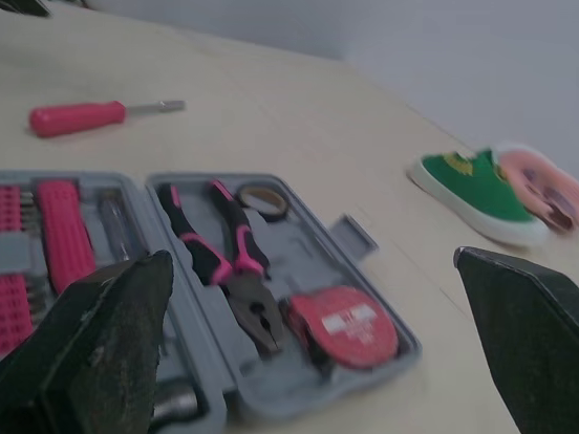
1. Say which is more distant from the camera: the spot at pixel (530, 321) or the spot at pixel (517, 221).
The spot at pixel (517, 221) is further away.
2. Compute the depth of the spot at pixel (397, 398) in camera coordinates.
Roughly 8.7 inches.
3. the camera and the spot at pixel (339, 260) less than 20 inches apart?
yep
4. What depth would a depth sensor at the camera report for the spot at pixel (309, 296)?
It's 9.6 inches away.
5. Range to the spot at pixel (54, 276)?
That's 8.1 inches.
